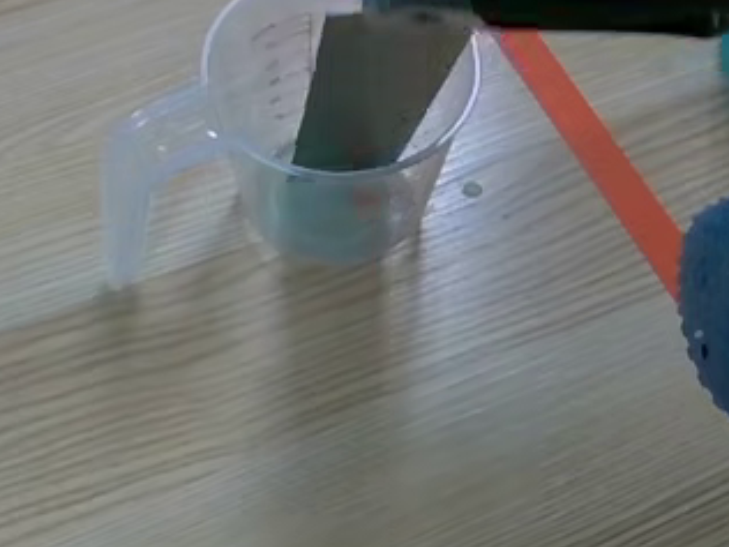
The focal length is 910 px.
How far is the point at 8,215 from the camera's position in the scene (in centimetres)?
36.1

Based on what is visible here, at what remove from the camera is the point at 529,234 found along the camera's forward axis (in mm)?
377

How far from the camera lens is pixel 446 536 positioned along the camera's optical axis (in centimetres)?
32.1

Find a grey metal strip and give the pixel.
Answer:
[367,91]

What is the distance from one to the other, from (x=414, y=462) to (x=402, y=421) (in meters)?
0.015

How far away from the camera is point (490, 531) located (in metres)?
0.323

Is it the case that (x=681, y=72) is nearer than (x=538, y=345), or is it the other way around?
(x=538, y=345)

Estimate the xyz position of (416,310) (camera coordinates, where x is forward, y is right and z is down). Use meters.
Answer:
(0.358, 0.019, 0.014)

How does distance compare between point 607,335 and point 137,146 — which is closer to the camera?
point 137,146

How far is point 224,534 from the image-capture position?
1.029 ft

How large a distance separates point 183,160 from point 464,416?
0.450 ft

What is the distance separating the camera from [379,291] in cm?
36.0

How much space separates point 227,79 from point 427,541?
0.176 metres

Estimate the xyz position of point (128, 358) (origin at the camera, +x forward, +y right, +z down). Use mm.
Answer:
(338, -90, 32)

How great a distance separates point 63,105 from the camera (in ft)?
1.273

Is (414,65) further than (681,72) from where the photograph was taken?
No

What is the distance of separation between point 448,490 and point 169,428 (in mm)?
101

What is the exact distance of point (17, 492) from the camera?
1.026ft
